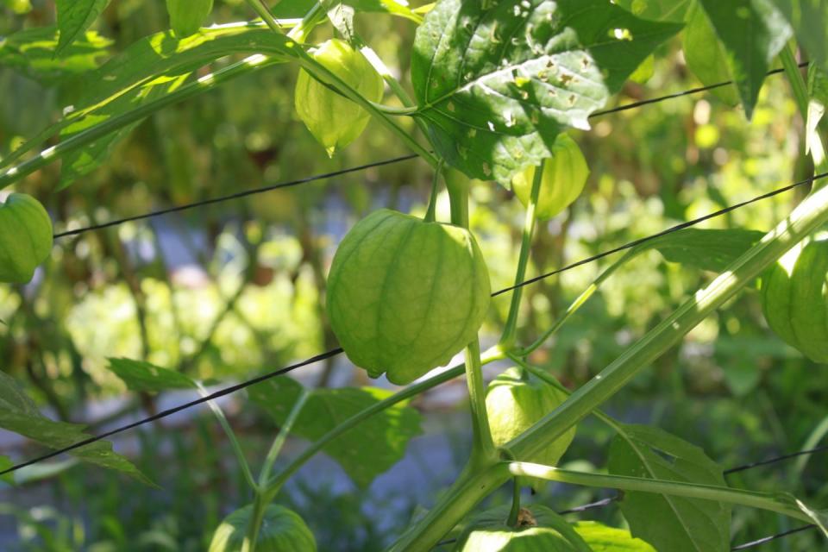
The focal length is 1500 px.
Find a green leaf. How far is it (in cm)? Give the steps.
Pixel: (152, 81)
Endpoints: (60, 136), (260, 26)
Span in the image = √((260 − 60)² + (136 − 26)²) = 228 px
Actual span ≈ 6.9 cm
Distance = focal length × actual span ÷ span in the image = 1500 × 6.9 ÷ 228 = 45.4 cm
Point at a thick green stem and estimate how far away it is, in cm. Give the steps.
Pixel: (661, 487)
Endpoints: (501, 464), (809, 518)
Span in the image = √((809 − 501)² + (518 − 464)²) = 313 px
Actual span ≈ 9.2 cm
Distance = focal length × actual span ÷ span in the image = 1500 × 9.2 ÷ 313 = 44.1 cm
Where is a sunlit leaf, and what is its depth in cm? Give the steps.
Pixel: (335, 410)
Endpoints: (250, 388), (405, 447)
Span in the image = √((405 − 250)² + (447 − 388)²) = 166 px
Actual span ≈ 7.0 cm
Distance = focal length × actual span ÷ span in the image = 1500 × 7.0 ÷ 166 = 63.3 cm
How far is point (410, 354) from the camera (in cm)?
42.5
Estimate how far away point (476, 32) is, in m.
0.414
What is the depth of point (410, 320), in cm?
41.9
